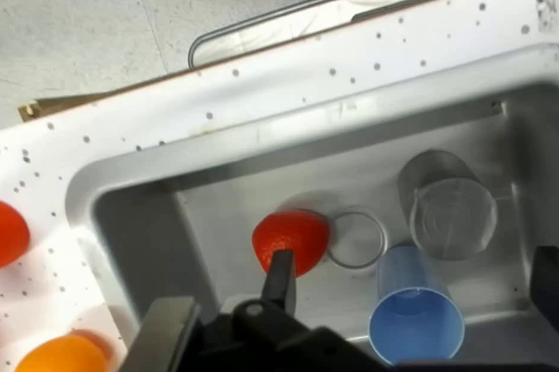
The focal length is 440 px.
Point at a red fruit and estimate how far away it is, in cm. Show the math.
Position in the image: (292, 230)
Opposite edges: (252, 235), (326, 247)
Apparent size = √((326 − 252)² + (247 − 235)²) = 75 px
Real size ≈ 4.4 cm
Depth = focal length × real size ÷ apparent size = 440 × 4.4 ÷ 75 = 25.8 cm
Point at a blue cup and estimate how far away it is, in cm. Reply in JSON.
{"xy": [416, 326], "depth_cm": 23.0}
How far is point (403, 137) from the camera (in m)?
0.253
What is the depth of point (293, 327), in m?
0.103
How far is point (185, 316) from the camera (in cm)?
10.4
